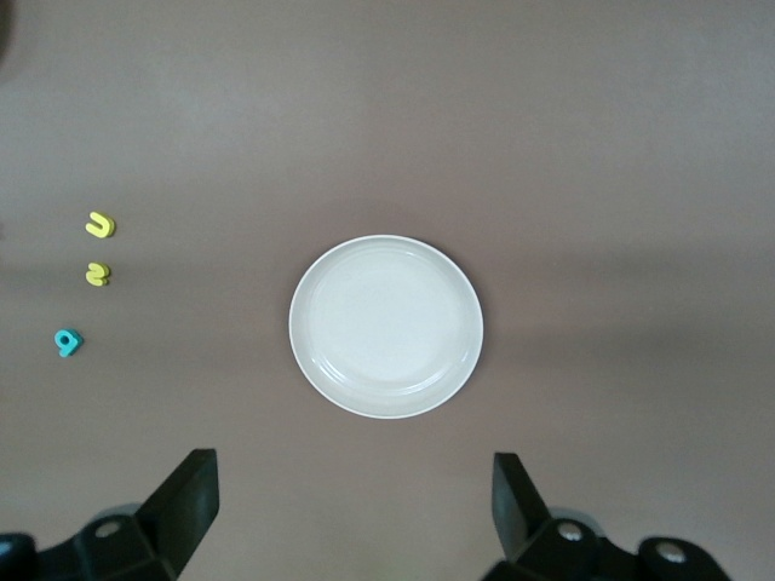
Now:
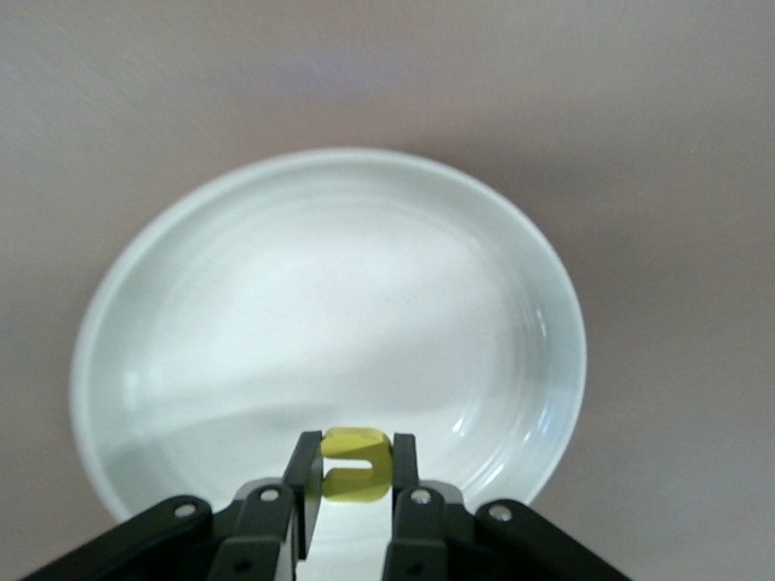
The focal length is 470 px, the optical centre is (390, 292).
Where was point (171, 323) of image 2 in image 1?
[328, 281]
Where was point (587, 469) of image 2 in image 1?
[489, 401]
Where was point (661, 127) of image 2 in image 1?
[540, 250]
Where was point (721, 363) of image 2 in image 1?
[565, 367]
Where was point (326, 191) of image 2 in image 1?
[394, 247]
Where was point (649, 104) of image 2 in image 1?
[536, 240]
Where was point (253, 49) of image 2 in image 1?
[382, 193]
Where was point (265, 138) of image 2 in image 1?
[378, 223]
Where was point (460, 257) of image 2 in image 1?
[441, 283]
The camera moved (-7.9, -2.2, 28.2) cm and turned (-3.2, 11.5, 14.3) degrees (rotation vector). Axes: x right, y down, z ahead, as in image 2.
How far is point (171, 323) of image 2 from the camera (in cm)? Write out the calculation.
Match in image 1: (328, 281)
Lens distortion: small
With the camera's turn undone = (328, 281) rotated by (3.2, -11.5, -14.3) degrees = (225, 282)
Parallax in x = 225 - 171 = 54 px
Pixels from centre = 225 - 390 = -165 px
Depth = (focal length · move right - pixels from centre · move ahead) / parallax = (470 · (-7.9) - (-165) · 28.2) / 54 = (-3713 - (-4653)) / 54 = 940 / 54 = 17.4 cm
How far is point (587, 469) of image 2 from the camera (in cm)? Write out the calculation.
Match in image 1: (489, 401)
Lens distortion: small
With the camera's turn undone = (489, 401) rotated by (3.2, -11.5, -14.3) degrees = (413, 356)
Parallax in x = 413 - 587 = -174 px
Pixels from centre = 413 - 390 = 23 px
Depth = (focal length · move right - pixels from centre · move ahead) / parallax = (470 · (-7.9) - 23 · 28.2) / (-174) = (-3713 - 648.6) / (-174) = -4361.6 / (-174) = 25.1 cm
